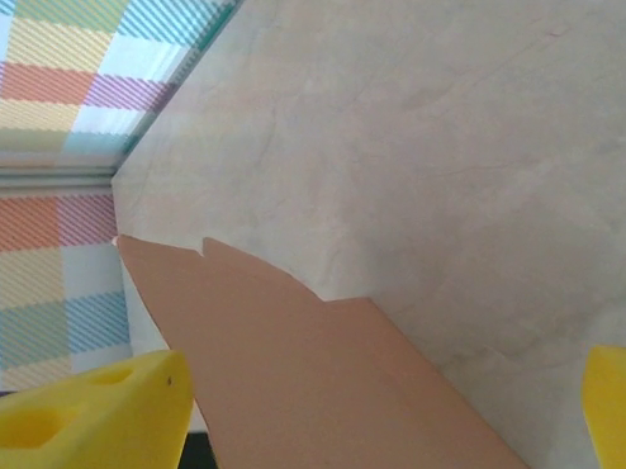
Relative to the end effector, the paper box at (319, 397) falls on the left.
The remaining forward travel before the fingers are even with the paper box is three inches.
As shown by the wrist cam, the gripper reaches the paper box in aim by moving down.
